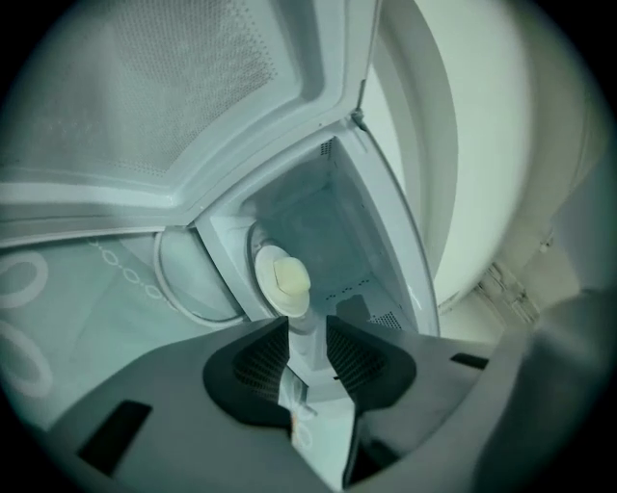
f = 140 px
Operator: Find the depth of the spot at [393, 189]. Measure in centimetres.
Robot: Around 13.3 centimetres.
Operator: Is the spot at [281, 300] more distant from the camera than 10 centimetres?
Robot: Yes.
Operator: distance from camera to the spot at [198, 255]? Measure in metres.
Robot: 0.177 metres or so.
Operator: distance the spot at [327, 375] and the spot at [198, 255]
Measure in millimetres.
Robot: They're about 275 millimetres apart.
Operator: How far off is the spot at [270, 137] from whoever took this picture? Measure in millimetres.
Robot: Estimated at 105 millimetres.
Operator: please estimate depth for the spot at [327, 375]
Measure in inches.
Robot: About 7.6 inches.
